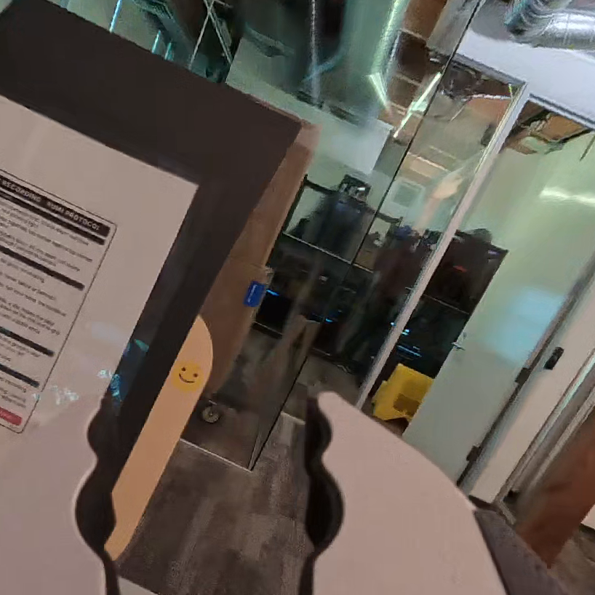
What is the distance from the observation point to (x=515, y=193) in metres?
5.090

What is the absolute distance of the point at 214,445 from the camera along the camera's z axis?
302.5 centimetres

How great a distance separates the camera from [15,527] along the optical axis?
3.09 inches

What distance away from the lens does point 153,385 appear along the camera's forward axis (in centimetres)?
43.7
